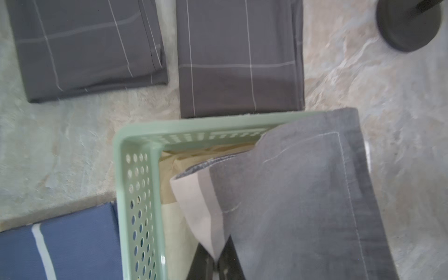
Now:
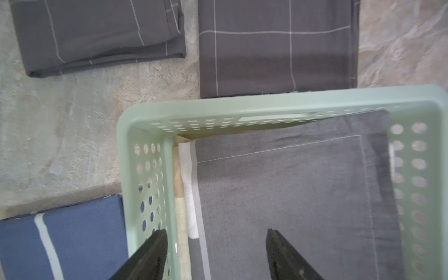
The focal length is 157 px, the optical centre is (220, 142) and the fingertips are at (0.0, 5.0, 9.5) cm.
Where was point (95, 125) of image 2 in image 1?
[88, 142]
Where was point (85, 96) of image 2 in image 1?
[80, 118]
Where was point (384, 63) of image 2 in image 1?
[324, 87]
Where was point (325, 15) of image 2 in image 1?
[276, 53]
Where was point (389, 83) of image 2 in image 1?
[330, 102]
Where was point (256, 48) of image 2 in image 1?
[225, 78]
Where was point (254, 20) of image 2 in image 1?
[222, 57]
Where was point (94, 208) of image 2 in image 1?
[88, 216]
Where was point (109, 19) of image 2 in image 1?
[102, 56]
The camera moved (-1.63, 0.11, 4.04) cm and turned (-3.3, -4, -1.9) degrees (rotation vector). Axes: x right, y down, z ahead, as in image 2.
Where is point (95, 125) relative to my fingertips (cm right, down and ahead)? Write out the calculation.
In image 1: (88, 142)
Lens distortion: small
Corrected for the turn = (88, 142) rotated by (3.3, 4, 1.9) degrees = (106, 129)
Disparity in x = 106 − 95 = 11 px
Pixels from centre = 106 − 220 = -114 px
Depth = (focal length × move right − pixels from centre × move ahead) ÷ disparity = (157 × (-1.63) − (-114) × 4.04) ÷ 11 = (-255.91 − (-460.56)) ÷ 11 = 204.65 ÷ 11 = 18.6 cm
Right of the camera = (x − centre x) × depth ÷ focal length = (95 − 220) × 18.6 ÷ 157 = -14.8 cm
Down from the camera = (y − centre y) × depth ÷ focal length = (125 − 142) × 18.6 ÷ 157 = -2.0 cm
From the fingertips = (right, down, depth) − fingertips = (-14.8, -2.0, 18.6) − (0.0, 5.0, 9.5) = (-14.8, -7.0, 9.1) cm
Between the fingers? no
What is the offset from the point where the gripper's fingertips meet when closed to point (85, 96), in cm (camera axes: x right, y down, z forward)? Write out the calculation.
In image 1: (80, 118)
Lens distortion: small
Corrected for the turn = (80, 118) rotated by (3.3, 4, 1.9) degrees = (98, 106)
Disparity in x = 98 − 85 = 13 px
Pixels from centre = 98 − 220 = -122 px
Depth = (focal length × move right − pixels from centre × move ahead) ÷ disparity = (157 × (-1.63) − (-122) × 4.04) ÷ 13 = (-255.91 − (-492.88)) ÷ 13 = 236.97 ÷ 13 = 18.2 cm
Right of the camera ≈ -15.7 cm
Down from the camera ≈ -5.0 cm
From the fingertips = (right, down, depth) − fingertips = (-15.7, -5.0, 18.2) − (0.0, 5.0, 9.5) = (-15.7, -10.0, 8.7) cm
Between the fingers? no
